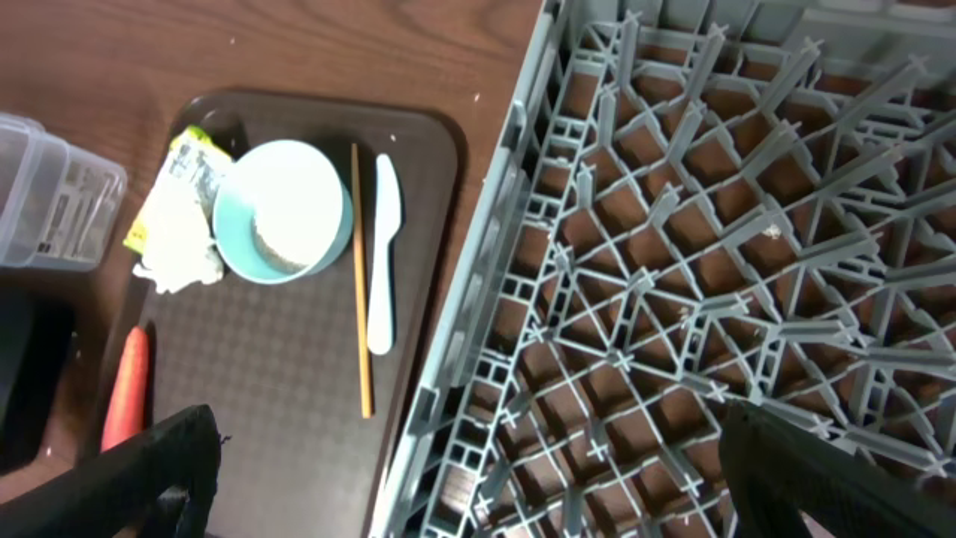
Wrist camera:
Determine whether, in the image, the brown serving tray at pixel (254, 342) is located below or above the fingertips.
The brown serving tray at pixel (254, 342) appears above the fingertips in the image.
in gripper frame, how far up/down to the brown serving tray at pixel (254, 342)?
The up/down move of the end effector in its own frame that lines it up with the brown serving tray at pixel (254, 342) is 17.2 cm down.
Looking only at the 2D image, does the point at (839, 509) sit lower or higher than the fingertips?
In the 2D image, the point at (839, 509) appears lower than the fingertips.
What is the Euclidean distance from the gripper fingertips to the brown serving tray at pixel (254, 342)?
The brown serving tray at pixel (254, 342) is 39.5 cm away.
